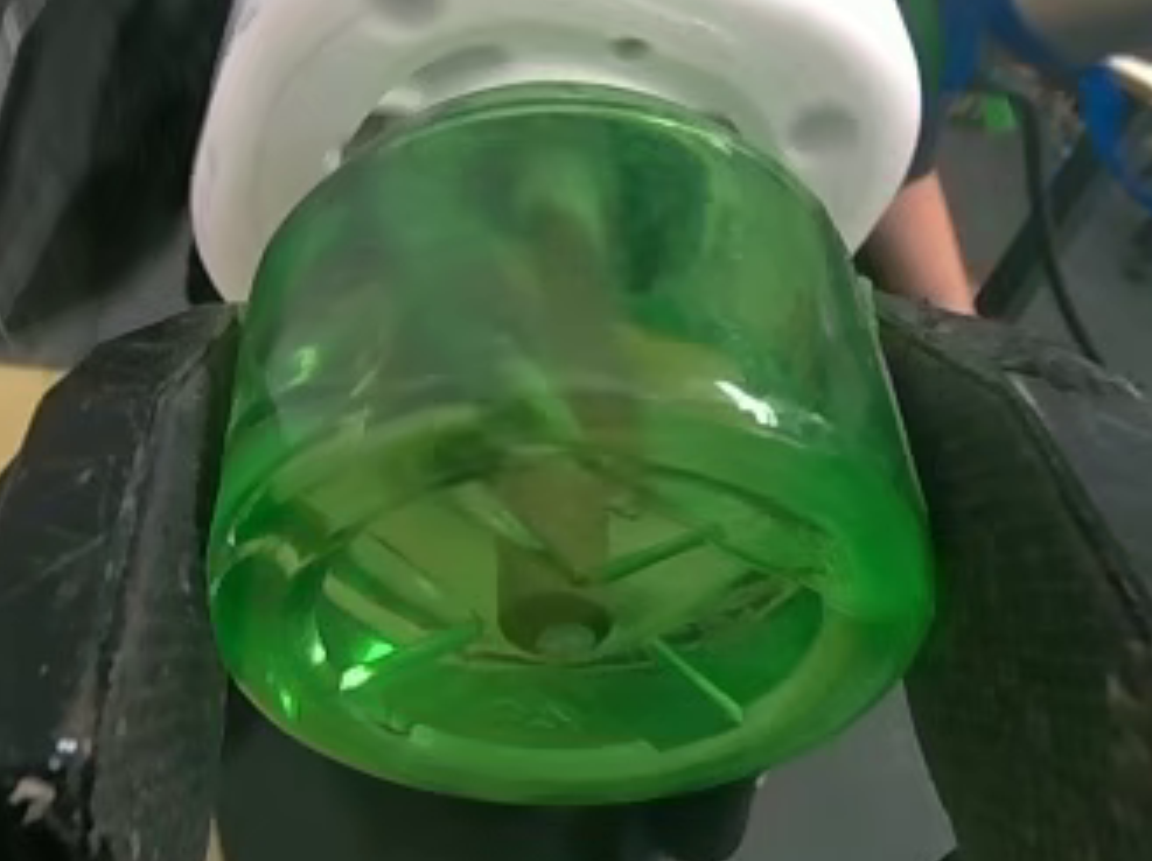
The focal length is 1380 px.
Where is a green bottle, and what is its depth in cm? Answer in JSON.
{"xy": [568, 530], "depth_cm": 8.1}
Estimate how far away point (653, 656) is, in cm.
8.7
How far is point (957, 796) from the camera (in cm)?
7.9
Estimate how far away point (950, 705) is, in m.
0.080
